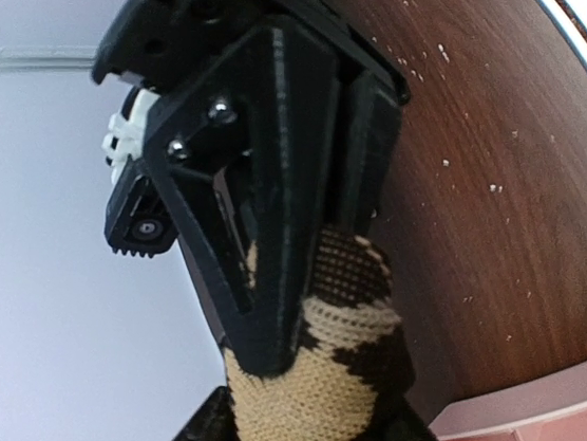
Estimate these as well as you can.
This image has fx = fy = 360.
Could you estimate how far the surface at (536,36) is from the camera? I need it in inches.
8.8 inches.
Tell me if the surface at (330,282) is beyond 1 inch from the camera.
Yes.
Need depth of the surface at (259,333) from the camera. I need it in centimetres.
7.7 centimetres.
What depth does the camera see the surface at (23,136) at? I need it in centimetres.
60.2 centimetres.
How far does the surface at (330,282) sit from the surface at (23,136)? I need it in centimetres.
81.6 centimetres.
